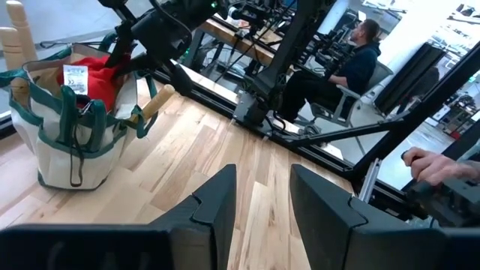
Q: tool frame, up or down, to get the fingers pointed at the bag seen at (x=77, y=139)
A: down
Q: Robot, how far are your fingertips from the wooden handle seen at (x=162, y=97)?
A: 26.6 centimetres
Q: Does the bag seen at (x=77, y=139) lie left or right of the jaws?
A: left
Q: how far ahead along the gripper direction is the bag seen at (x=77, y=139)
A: 17.0 centimetres
